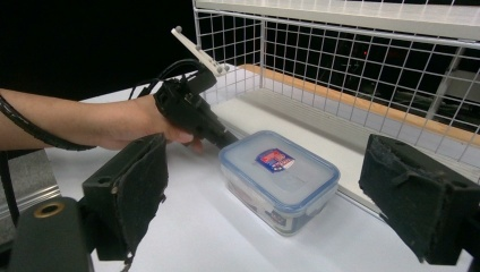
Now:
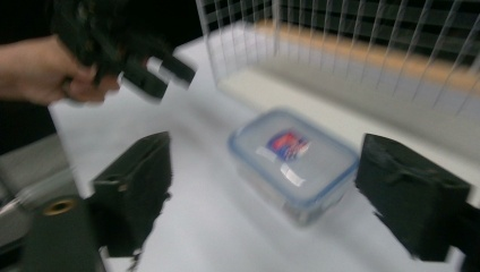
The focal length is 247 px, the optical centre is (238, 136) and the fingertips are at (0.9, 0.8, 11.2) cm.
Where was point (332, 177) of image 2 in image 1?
[315, 187]
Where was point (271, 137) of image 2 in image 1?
[260, 152]
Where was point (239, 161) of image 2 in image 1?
[231, 171]
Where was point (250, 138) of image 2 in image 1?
[241, 152]
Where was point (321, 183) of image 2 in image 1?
[306, 192]
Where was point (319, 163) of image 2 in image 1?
[304, 175]
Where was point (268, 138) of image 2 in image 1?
[258, 153]
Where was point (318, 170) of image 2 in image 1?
[303, 181]
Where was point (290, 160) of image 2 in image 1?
[278, 171]
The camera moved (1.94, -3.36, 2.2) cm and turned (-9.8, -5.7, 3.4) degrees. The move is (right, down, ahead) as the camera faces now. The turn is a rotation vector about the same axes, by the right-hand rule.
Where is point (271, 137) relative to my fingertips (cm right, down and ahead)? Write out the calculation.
Same point in image 1: (260, 152)
Lens distortion: small
Corrected for the turn = (260, 152) rotated by (9.8, 5.7, -3.4) degrees = (285, 107)
Disparity in y = 107 - 137 = -30 px
Pixels from centre = 107 - 136 = -29 px
Depth = (focal length * move down - pixels from centre * move ahead) / disparity = (247 * (-3.36) - (-29) * 2.2) / (-30) = (-829.92 - (-63.8)) / (-30) = -766.12 / (-30) = 25.5 cm
Right of the camera = (x - centre x) * depth / focal length = (271 - 238) * 25.5 / 247 = 3.4 cm
Down from the camera = (y - centre y) * depth / focal length = (137 - 136) * 25.5 / 247 = 0.1 cm
From the fingertips = (right, down, depth) - fingertips = (3.4, 0.1, 25.5) - (0.9, 0.8, 11.2) = (2.5, -0.7, 14.3) cm
Between the fingers? no
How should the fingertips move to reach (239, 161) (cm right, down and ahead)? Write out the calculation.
Same point in image 1: (231, 171)
Lens distortion: small
Corrected for the turn = (231, 171) rotated by (9.8, 5.7, -3.4) degrees = (256, 128)
Disparity in y = 128 - 161 = -33 px
Pixels from centre = 128 - 136 = -8 px
Depth = (focal length * move down - pixels from centre * move ahead) / disparity = (247 * (-3.36) - (-8) * 2.2) / (-33) = (-829.92 - (-17.6)) / (-33) = -812.32 / (-33) = 24.6 cm
Right of the camera = (x - centre x) * depth / focal length = (239 - 238) * 24.6 / 247 = 0.1 cm
Down from the camera = (y - centre y) * depth / focal length = (161 - 136) * 24.6 / 247 = 2.5 cm
From the fingertips = (right, down, depth) - fingertips = (0.1, 2.5, 24.6) - (0.9, 0.8, 11.2) = (-0.8, 1.7, 13.4) cm
Between the fingers? no
